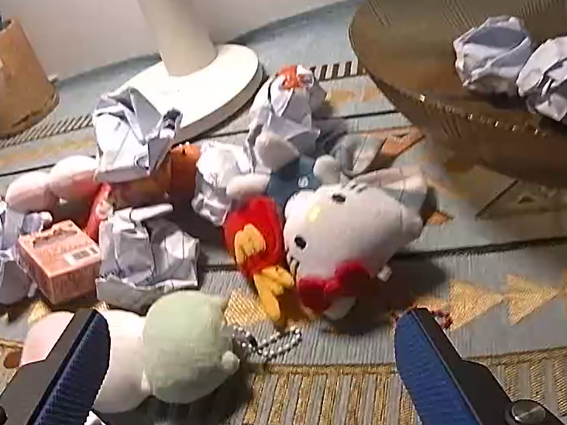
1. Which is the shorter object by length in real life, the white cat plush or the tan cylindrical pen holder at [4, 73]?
white cat plush
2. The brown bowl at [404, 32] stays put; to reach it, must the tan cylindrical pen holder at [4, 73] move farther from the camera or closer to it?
closer
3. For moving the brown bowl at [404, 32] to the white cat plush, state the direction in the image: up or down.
down
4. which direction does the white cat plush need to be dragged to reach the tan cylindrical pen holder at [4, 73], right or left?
left
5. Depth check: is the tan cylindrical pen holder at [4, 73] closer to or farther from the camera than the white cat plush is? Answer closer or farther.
farther
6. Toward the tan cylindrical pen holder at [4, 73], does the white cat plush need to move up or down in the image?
up
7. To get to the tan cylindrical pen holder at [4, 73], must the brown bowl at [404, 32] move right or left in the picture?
left
